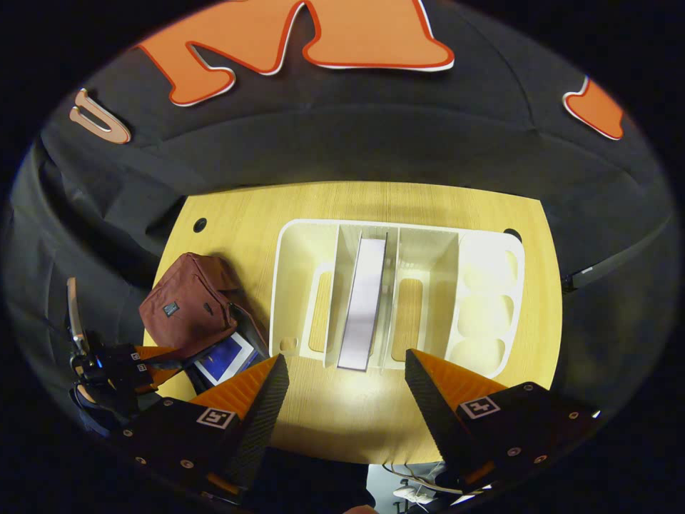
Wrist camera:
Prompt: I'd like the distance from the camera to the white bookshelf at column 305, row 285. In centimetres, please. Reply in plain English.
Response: Around 43.8 centimetres.

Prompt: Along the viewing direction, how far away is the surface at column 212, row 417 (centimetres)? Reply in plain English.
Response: Around 5.7 centimetres.

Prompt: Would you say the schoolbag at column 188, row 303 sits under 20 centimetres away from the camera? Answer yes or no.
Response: no

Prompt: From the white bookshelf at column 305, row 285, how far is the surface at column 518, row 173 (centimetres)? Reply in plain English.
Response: The distance is about 49.7 centimetres.

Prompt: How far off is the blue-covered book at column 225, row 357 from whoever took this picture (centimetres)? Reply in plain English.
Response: 40.5 centimetres.

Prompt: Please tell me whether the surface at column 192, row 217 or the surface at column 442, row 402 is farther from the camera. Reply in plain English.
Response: The farther one is the surface at column 192, row 217.

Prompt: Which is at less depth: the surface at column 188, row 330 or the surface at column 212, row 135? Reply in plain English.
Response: The surface at column 212, row 135 is nearer.

